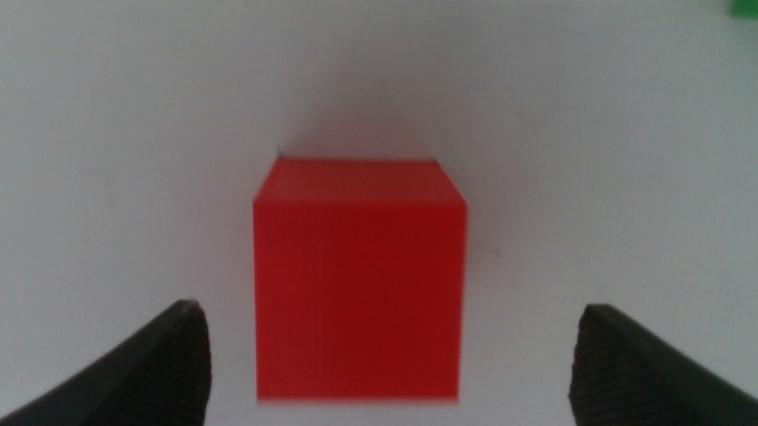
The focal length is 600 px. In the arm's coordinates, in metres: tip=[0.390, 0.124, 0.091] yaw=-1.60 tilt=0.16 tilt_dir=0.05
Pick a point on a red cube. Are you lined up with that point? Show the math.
Red cube: pixel (359, 278)
Where the gripper would land: (389, 292)
Offset right in the image ≈ -0.007 m
Offset up in the image ≈ 0.004 m
Image right, in the arm's axes = (cos(yaw), sin(yaw)) = (cos(-1.60), sin(-1.60)) = (-0.029, -1.000)
Image up, in the arm's axes = (-sin(yaw), cos(yaw)) = (1.000, -0.029)
Move = offset right · image right + offset up · image up = -0.007 · (-0.029, -1.000) + 0.004 · (1.000, -0.029) = (0.004, 0.007) m
New position = tip + move = (0.390, 0.124) + (0.004, 0.007) = (0.394, 0.131) m
Length of the move = √(0.004² + 0.007²) = 0.008 m
Lined up (within 0.02 m)? 0.008 < 0.02, so yes
